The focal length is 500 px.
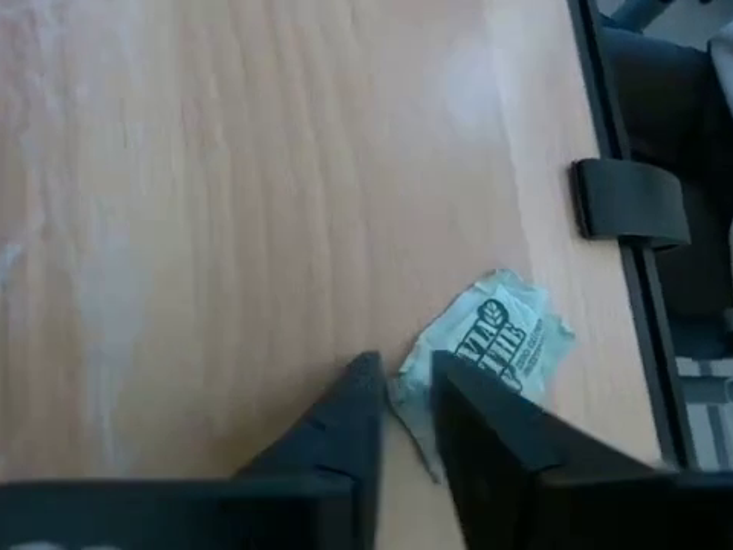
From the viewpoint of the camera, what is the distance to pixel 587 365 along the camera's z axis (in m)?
0.130

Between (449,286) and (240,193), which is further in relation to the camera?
(449,286)

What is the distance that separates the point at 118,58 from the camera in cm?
8.5

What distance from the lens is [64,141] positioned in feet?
0.261

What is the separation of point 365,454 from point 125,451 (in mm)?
41

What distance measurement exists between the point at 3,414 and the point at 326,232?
61 mm

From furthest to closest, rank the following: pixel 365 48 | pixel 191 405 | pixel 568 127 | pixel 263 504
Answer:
pixel 568 127 → pixel 365 48 → pixel 191 405 → pixel 263 504

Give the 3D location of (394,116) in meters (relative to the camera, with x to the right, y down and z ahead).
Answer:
(0.006, -0.035, 0.110)

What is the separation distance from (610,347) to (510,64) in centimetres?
8.0

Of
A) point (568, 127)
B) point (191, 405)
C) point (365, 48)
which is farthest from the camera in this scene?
point (568, 127)

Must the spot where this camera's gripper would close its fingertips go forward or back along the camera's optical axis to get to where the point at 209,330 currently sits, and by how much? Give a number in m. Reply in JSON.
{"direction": "back", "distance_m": 0.023}

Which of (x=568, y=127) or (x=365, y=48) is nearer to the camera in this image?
(x=365, y=48)

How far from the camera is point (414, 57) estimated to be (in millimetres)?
115

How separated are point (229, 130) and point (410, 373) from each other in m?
0.060

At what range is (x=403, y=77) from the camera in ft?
0.370

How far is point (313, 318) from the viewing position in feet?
0.312

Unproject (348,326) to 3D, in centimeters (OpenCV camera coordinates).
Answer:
(-0.4, 1.0, 9.9)

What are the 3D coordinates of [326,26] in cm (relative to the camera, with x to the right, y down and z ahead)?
(-0.9, -5.3, 10.5)

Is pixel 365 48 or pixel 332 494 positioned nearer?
pixel 332 494

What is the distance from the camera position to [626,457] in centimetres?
6.2

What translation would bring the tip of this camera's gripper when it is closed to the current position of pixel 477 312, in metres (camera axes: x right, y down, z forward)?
(0.018, -0.012, 0.002)

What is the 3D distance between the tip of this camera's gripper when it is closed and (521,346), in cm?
3.0

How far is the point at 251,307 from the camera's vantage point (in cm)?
9.0

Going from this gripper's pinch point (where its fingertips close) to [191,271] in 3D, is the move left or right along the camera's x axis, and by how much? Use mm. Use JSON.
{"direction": "left", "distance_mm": 38}

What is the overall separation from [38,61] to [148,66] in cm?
1.7

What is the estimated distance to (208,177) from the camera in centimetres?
9.0
